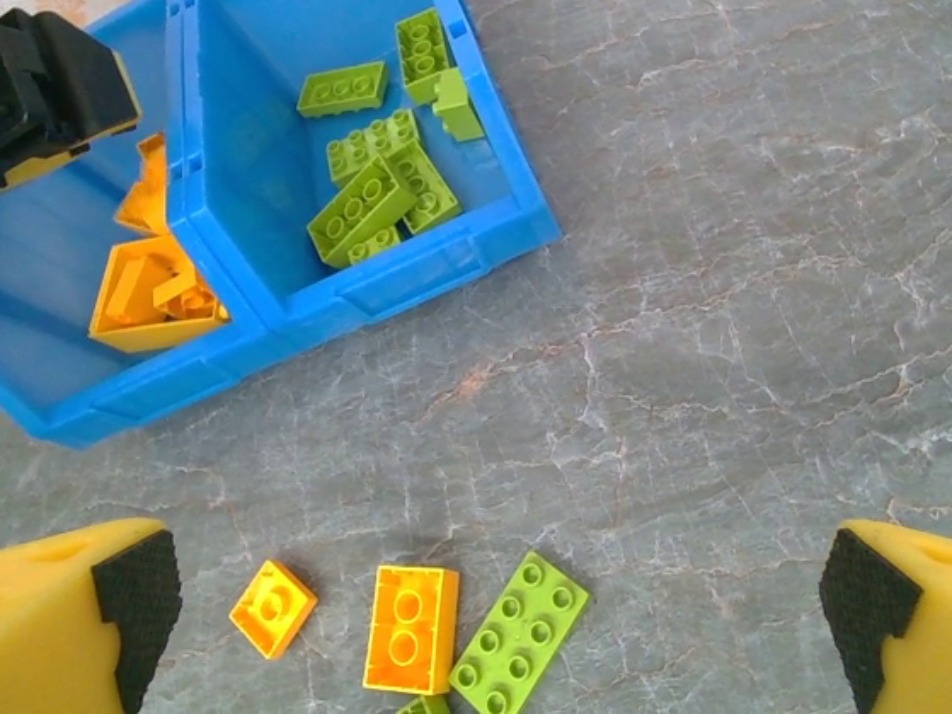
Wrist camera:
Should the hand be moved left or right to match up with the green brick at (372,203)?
left
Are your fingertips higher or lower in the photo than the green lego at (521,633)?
higher
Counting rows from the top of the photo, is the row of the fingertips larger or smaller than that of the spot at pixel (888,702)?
smaller
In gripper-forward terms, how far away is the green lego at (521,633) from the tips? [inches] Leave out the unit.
4.7
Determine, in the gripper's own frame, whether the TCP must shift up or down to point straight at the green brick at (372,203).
down
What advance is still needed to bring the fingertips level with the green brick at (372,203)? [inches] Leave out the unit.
11.7
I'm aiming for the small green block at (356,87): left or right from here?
left
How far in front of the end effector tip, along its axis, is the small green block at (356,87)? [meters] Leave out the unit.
0.405
